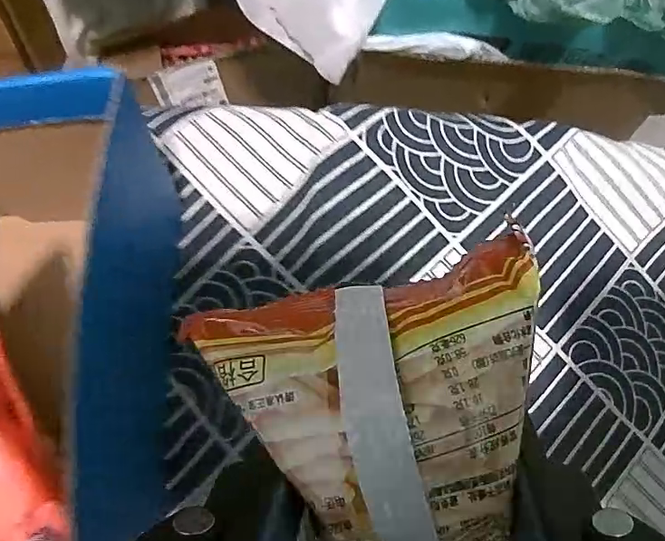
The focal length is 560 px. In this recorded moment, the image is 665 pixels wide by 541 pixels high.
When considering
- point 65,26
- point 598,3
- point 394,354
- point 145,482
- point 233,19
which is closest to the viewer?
point 394,354

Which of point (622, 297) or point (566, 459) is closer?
point (566, 459)

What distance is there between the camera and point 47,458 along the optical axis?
15.2 centimetres

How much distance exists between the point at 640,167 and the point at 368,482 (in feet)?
0.859

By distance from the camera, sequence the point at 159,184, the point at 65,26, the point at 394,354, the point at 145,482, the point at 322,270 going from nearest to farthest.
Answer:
1. the point at 394,354
2. the point at 145,482
3. the point at 159,184
4. the point at 322,270
5. the point at 65,26

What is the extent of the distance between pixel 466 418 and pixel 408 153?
7.92 inches

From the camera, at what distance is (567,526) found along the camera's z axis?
0.074m

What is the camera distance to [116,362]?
0.556 ft

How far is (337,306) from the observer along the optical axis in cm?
8.9

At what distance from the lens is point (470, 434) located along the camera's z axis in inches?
3.48

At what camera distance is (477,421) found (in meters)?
0.088

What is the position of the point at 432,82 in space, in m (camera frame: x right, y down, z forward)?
(0.076, -0.146, 0.410)

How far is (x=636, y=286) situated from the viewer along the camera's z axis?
0.267 metres

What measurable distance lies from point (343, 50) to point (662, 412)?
303 mm

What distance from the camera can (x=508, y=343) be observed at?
8.4 centimetres

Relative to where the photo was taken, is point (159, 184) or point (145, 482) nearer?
point (145, 482)

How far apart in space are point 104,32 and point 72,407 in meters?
0.596

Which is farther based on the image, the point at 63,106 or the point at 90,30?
the point at 90,30

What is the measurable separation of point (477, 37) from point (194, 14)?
44.3 centimetres

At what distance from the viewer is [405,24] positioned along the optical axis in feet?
1.168

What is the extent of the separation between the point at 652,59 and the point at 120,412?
0.444m

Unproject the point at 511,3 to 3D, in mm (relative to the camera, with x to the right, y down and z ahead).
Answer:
(111, -174, 315)

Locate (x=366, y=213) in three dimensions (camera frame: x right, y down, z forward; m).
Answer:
(0.016, -0.027, 0.259)
